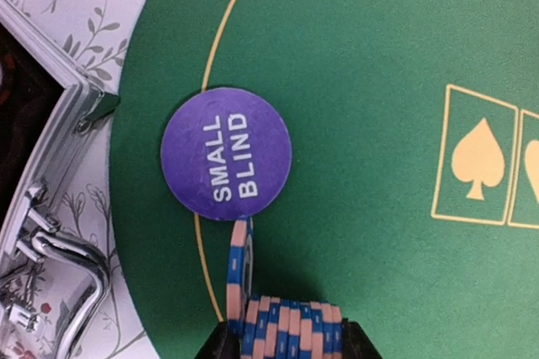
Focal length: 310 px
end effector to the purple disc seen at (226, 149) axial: 3.8 centimeters
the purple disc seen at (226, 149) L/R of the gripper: left
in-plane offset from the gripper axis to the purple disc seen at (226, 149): left 2.2 centimeters, up 5.1 centimeters
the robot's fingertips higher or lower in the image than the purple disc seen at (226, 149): lower
